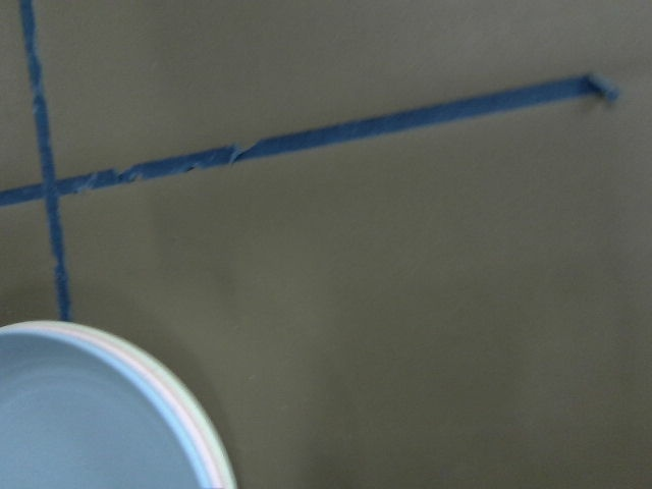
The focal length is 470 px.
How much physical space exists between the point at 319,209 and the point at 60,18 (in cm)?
21.2

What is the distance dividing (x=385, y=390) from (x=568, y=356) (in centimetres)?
10.3

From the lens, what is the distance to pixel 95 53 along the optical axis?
30.2 centimetres

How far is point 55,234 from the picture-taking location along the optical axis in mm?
308

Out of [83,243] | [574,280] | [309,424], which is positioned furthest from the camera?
[83,243]

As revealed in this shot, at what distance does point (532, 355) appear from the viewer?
261 millimetres

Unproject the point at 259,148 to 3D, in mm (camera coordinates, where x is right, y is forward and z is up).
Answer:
(-41, 285, 57)

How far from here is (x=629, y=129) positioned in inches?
9.93

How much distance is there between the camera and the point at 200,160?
11.47 inches

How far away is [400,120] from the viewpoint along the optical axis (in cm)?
27.2

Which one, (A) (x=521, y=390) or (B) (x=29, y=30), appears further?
(B) (x=29, y=30)

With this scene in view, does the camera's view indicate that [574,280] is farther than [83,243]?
No

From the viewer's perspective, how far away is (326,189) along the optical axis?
278 mm

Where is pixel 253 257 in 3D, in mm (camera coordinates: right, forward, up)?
(-45, 284, -9)

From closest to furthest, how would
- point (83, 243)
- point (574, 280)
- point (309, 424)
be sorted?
1. point (574, 280)
2. point (309, 424)
3. point (83, 243)

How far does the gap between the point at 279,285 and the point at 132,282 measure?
95mm

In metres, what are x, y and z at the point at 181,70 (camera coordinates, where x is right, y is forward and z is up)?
(-0.090, 0.293, 0.107)

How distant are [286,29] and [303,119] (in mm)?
55

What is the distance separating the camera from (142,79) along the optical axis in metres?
0.297

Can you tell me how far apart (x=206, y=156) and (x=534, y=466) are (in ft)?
0.861

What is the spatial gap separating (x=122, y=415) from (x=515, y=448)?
0.231 m

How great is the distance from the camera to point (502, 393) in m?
0.264

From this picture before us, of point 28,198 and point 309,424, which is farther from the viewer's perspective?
point 28,198
